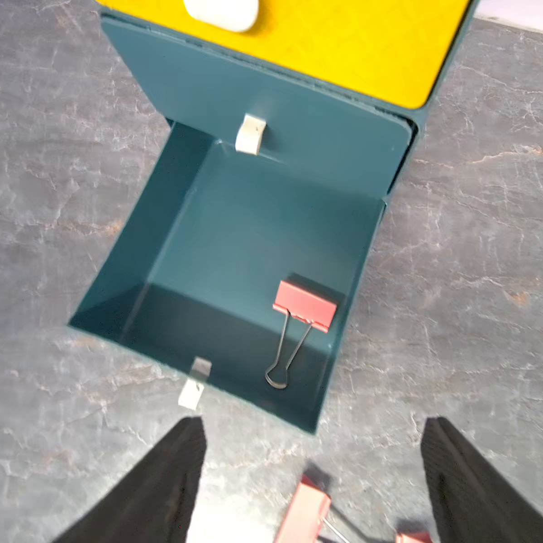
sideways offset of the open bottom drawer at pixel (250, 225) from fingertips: left by 5.9 centimetres
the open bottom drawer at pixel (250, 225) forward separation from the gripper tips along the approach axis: 21.4 centimetres
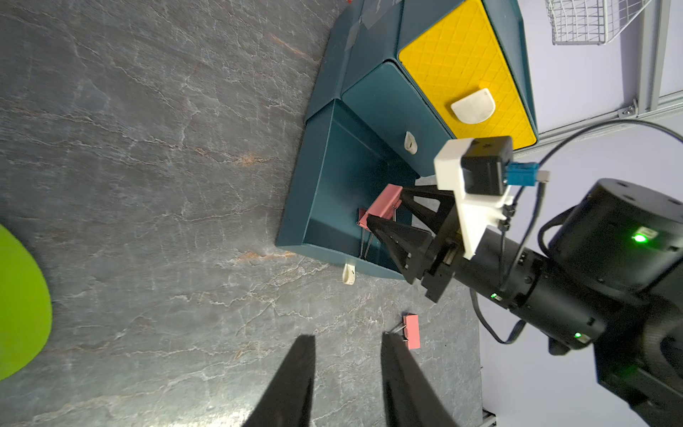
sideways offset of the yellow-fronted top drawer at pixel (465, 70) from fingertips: right by 10.9 centimetres
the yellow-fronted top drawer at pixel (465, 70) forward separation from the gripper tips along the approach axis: 18.5 centimetres
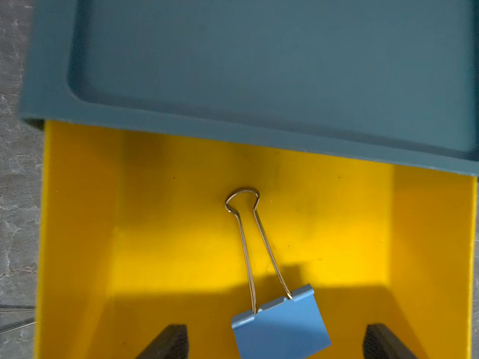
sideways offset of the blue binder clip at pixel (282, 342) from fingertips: right by 0.6 centimetres
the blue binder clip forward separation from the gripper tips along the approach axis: 2.7 centimetres
